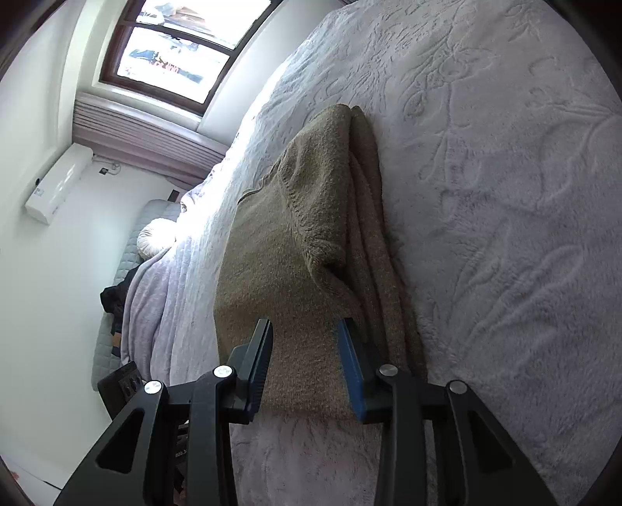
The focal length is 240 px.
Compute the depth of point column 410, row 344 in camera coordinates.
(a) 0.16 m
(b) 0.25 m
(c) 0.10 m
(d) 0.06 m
c
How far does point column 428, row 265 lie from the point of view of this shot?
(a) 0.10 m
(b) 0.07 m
a
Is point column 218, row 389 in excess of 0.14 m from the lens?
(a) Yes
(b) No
b
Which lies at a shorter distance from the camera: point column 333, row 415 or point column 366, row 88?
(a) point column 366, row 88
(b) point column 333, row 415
b
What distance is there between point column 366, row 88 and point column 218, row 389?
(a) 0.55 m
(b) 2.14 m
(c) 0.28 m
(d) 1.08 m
c
